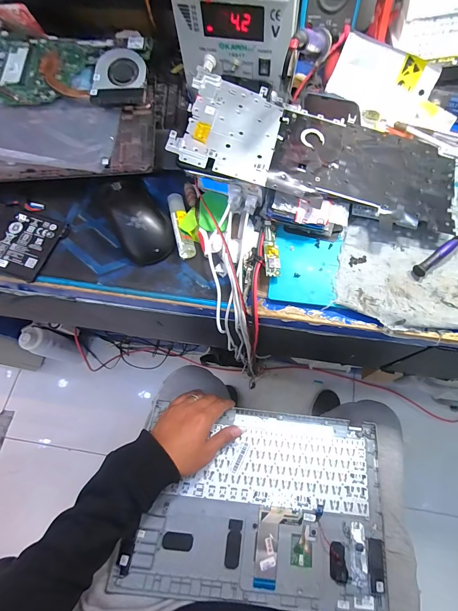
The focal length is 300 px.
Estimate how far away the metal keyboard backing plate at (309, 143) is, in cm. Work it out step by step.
Edge pixels: (170, 134), (454, 227)
True span ≈ 36.3 cm
Apparent span = √((454 - 170)² + (227 - 134)²) = 299 px
Distance from the camera = focal length · true span / apparent span = 300 · 36.3 / 299 = 36.4 cm
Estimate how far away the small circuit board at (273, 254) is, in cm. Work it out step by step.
Edge pixels: (267, 224), (274, 277)
True span ≈ 6.6 cm
Apparent span = √((274 - 267)² + (277 - 224)²) = 53 px
Distance from the camera = focal length · true span / apparent span = 300 · 6.6 / 53 = 37.4 cm
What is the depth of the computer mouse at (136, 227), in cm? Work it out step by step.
Edge pixels: (114, 181), (161, 261)
True span ≈ 11.3 cm
Apparent span = √((161 - 114)² + (261 - 181)²) = 93 px
Distance from the camera = focal length · true span / apparent span = 300 · 11.3 / 93 = 36.5 cm
